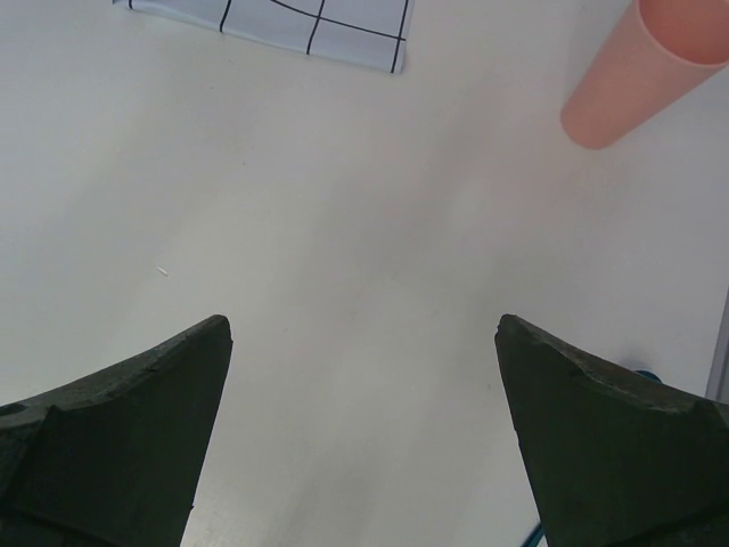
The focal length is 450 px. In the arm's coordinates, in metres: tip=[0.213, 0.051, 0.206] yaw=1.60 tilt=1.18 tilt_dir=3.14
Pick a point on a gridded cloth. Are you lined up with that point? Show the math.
Gridded cloth: at (355, 31)
Where the gripper would land if lowered vertically: (339, 368)
Error right in the picture ≈ 0.011 m
Error up in the picture ≈ 0.330 m
Picture right, in the arm's axes = (cos(yaw), sin(yaw)) = (cos(1.60), sin(1.60)) = (-0.029, 1.000)
Picture up, in the arm's axes = (-sin(yaw), cos(yaw)) = (-1.000, -0.029)
Move = error right × picture right + error up × picture up = 0.011 × (-0.029, 1.000) + 0.330 × (-1.000, -0.029) = (-0.330, 0.001) m
Target = tip + move = (0.213, 0.051) + (-0.330, 0.001) = (-0.117, 0.052) m
Length of the move = √((-0.330)² + 0.001²) = 0.330 m
Lined up (within 0.02 m)? 0.330 ≥ 0.02, so no
